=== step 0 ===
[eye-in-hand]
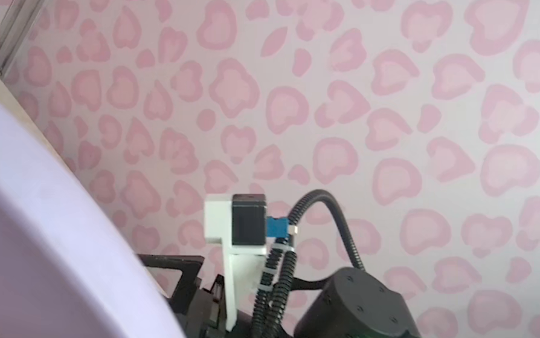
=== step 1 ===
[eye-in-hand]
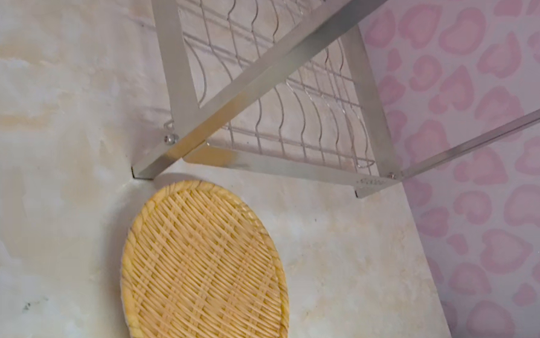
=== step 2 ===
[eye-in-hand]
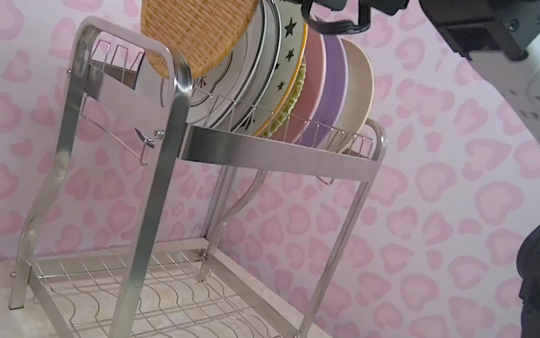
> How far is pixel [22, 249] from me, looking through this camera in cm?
Pixel [22, 249] sits about 52.9 centimetres away.
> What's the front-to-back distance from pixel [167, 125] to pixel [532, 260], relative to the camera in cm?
Around 5.4 centimetres deeper.
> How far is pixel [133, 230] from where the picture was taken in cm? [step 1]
I'd say 28.0 centimetres.
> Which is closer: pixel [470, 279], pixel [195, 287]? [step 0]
pixel [195, 287]
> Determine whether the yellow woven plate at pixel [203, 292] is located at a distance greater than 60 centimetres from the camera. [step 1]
No
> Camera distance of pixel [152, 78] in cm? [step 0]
The depth is 73.4 centimetres.
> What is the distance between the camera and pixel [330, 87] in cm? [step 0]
Roughly 66.8 centimetres from the viewpoint.
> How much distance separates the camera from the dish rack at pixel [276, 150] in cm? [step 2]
I'd estimate 44.0 centimetres.
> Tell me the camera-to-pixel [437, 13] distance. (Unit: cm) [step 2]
About 30.3 centimetres.
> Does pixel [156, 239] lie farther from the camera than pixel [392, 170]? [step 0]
Yes
